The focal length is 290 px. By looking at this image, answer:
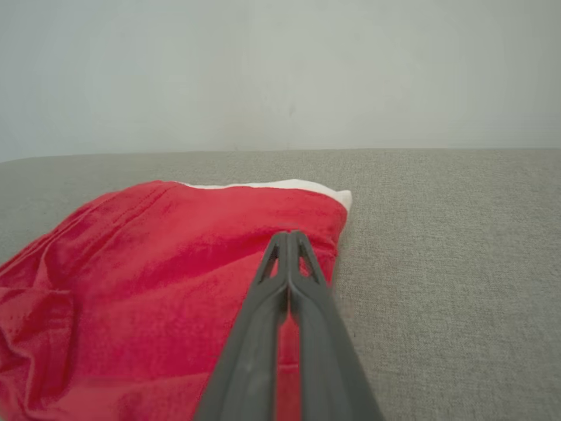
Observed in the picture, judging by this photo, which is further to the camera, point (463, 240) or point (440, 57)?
point (440, 57)

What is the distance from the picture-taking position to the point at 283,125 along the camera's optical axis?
488mm

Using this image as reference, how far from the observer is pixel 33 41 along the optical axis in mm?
516

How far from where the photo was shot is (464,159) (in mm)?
281

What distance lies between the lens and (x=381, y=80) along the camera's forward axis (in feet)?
1.32

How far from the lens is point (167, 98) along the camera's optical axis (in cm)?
51.5

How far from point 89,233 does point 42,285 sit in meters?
0.04

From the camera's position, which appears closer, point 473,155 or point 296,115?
point 473,155

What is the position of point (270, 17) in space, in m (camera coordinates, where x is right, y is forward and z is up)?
(-0.013, 0.394, 0.267)

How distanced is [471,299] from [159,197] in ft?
0.65

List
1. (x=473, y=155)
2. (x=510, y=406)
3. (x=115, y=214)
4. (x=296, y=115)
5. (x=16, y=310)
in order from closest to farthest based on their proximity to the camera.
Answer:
(x=510, y=406) < (x=16, y=310) < (x=115, y=214) < (x=473, y=155) < (x=296, y=115)

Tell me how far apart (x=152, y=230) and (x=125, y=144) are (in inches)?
20.32

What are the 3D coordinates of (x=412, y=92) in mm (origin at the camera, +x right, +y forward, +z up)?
(191, 402, 171)

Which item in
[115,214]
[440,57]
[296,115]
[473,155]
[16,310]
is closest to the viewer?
[16,310]

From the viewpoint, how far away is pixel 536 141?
15.40 inches

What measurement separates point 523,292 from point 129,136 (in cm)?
65.1

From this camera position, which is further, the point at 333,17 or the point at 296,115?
the point at 296,115

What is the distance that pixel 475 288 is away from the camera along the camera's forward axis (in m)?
0.16

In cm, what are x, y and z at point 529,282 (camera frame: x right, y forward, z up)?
(14.5, 15.6, -4.2)

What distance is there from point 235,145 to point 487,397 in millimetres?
496

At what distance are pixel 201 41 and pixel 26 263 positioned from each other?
0.40 m

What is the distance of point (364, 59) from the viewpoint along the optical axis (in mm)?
394

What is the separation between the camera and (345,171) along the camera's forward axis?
11.24 inches
